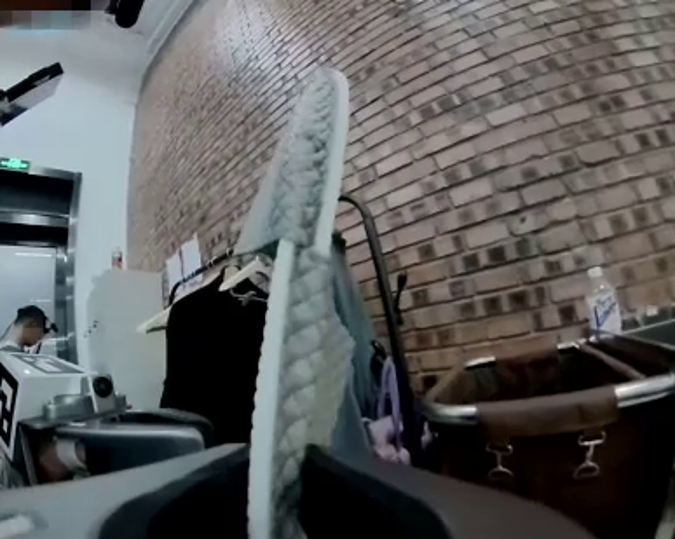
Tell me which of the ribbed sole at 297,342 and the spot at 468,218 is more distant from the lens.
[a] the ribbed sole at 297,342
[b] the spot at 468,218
b
